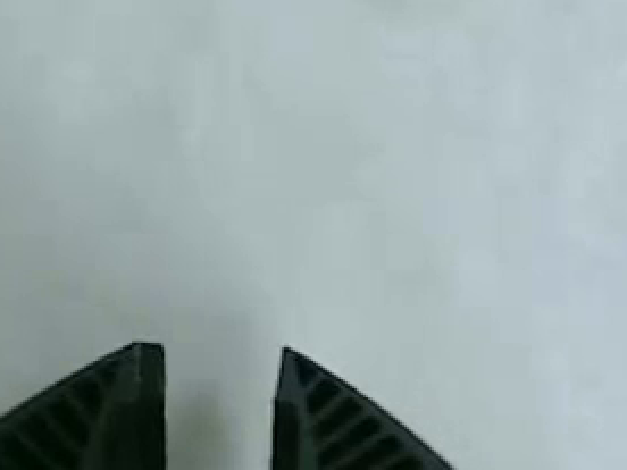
Is it the case that pixel (69,416) is closer to the camera than pixel (485,162)?
(A) Yes (B) No
Answer:
(A)
how far away is pixel (155,253) from the camera in this shot
(A) 14.5 centimeters (B) 7.3 centimeters
Answer:
(A)
Pixel (119,316) or pixel (403,464): which one is nearer the camera?
(A) pixel (403,464) (B) pixel (119,316)
Answer:
(A)
